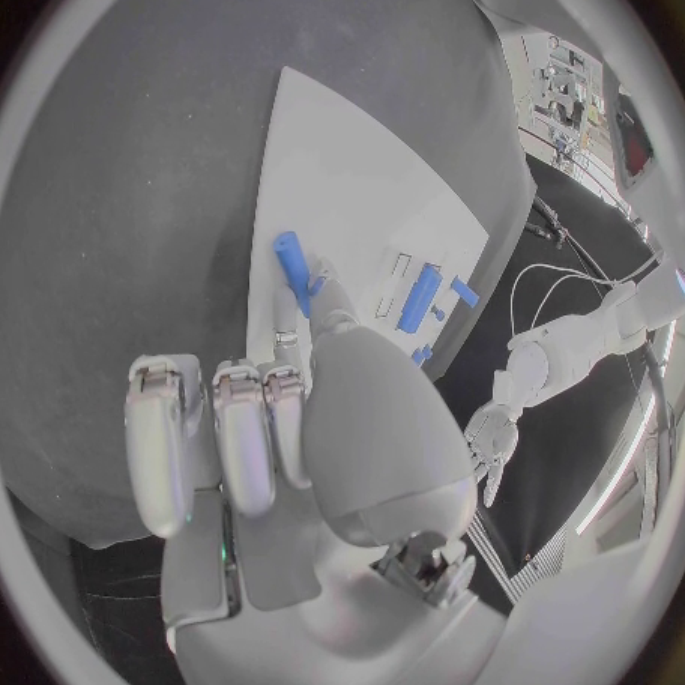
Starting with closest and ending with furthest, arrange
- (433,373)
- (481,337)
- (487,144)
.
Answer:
(487,144) < (433,373) < (481,337)

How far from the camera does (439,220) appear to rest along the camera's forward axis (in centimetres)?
18.7

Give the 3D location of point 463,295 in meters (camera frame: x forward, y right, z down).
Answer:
(0.262, 0.176, -0.054)

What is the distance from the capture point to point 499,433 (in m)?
0.283

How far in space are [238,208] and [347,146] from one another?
0.069m

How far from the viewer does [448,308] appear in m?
0.344

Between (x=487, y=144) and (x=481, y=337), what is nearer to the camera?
(x=487, y=144)

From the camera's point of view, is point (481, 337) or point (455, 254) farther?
point (481, 337)

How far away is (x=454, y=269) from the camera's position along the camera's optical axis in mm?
269

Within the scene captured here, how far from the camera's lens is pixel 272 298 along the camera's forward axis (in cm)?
12.5

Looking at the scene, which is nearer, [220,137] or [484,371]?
[220,137]

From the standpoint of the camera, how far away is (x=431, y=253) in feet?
0.686

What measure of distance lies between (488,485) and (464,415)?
2.279 ft

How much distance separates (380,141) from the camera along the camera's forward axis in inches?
4.22

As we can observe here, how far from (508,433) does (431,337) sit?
0.659 feet

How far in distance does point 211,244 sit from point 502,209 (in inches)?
18.33

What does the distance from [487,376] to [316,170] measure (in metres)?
0.944

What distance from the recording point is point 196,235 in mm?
82

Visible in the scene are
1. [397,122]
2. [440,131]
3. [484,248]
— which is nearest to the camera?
[397,122]

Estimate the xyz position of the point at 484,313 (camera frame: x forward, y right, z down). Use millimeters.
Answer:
(735, 601, -96)

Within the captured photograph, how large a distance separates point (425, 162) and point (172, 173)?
17.8 centimetres

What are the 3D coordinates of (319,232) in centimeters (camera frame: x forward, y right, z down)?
(12.0, -1.4, -5.6)

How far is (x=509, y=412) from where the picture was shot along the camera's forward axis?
0.917ft
